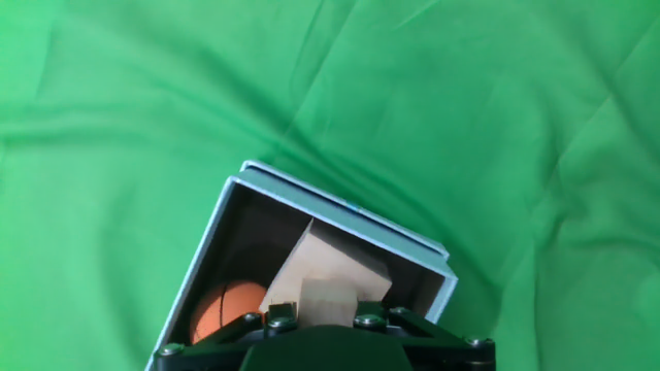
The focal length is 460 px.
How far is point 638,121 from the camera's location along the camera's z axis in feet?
1.047

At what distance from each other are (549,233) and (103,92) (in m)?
0.334

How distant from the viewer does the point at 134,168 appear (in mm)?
345

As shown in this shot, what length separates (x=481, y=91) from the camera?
0.324m

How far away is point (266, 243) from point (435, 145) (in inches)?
5.57

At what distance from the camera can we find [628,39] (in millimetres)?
314

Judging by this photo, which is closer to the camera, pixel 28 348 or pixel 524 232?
pixel 524 232

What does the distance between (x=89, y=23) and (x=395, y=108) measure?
0.742 feet

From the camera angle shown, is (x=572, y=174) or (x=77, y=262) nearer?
(x=572, y=174)

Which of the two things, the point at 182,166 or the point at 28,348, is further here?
the point at 28,348

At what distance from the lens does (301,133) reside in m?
0.334

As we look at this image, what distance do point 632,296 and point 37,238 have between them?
44.1cm

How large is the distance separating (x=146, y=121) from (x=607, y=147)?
32.5 centimetres

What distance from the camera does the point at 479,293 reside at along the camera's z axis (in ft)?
1.113

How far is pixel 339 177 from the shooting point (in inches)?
13.20

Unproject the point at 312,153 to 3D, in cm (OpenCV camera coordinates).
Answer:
(-1.4, -2.0, 33.5)

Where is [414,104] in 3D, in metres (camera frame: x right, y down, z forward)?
(0.057, -0.054, 0.328)

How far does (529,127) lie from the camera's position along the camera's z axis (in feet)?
1.063

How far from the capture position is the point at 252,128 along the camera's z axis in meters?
0.336

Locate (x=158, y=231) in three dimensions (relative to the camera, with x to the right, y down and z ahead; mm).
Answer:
(-131, 38, 350)

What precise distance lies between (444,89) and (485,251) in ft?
0.392
